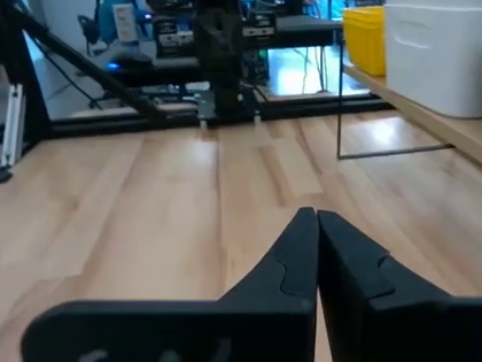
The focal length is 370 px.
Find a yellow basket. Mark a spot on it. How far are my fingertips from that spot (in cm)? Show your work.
Where the fingertips would meet: pixel (319, 221), depth ~ 10.9 cm
Yellow basket: pixel (360, 18), depth ~ 44.3 cm
Ahead = object depth - fingertip depth = 44.3 - 10.9 = 33.4 cm
Right of the fingertips ~ 8.3 cm
Down from the fingertips ~ -18.4 cm
Total distance = sqrt(ahead**2 + right**2 + down**2) = sqrt(33.4**2 + 8.3**2 + (-18.4)**2) = 39.0 cm
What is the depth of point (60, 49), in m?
0.647
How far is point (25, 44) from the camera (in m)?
0.622
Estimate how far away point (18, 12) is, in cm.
60.0
